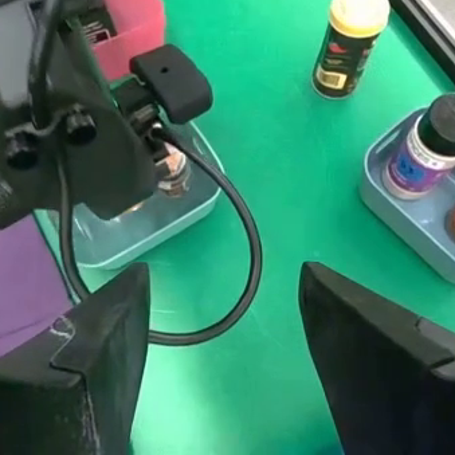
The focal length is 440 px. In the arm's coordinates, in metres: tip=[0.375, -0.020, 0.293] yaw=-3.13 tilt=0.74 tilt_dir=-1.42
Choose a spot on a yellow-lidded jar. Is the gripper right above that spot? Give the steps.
Yellow-lidded jar: pixel (361, 4)
Where the gripper would land: (247, 355)
Gap right in the picture ~ 0.110 m
Gap up in the picture ~ 0.281 m
Picture right, in the arm's axes = (cos(yaw), sin(yaw)) = (cos(-3.13), sin(-3.13)) = (-1.000, -0.012)
Picture up, in the arm's axes = (-sin(yaw), cos(yaw)) = (0.012, -1.000)
Move = gap right * picture right + gap up * picture up = 0.110 * (-1.000, -0.012) + 0.281 * (0.012, -1.000) = (-0.107, -0.282) m
Target = tip + move = (0.375, -0.020) + (-0.107, -0.282) = (0.268, -0.302) m
Distance to move = sqrt((-0.107)**2 + (-0.282)**2) = 0.302 m
Lined up (within 0.02 m)? 0.302 >= 0.02, so no
